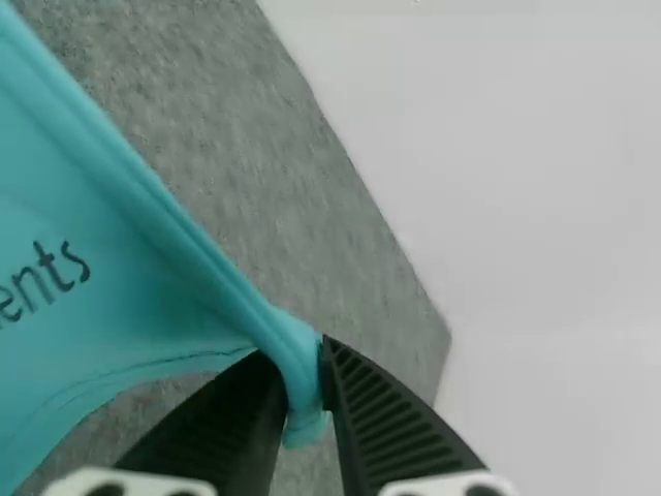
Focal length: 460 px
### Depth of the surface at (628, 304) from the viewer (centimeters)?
I'd estimate 51.3 cm.

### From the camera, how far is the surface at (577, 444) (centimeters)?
46.4 cm, roughly.

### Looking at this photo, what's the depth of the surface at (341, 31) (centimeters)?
I'd say 40.9 cm.

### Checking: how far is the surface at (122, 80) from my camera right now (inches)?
11.3 in.

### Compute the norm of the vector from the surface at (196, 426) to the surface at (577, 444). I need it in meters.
Roughly 0.486 m in a straight line.

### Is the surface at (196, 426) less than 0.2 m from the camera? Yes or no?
Yes.

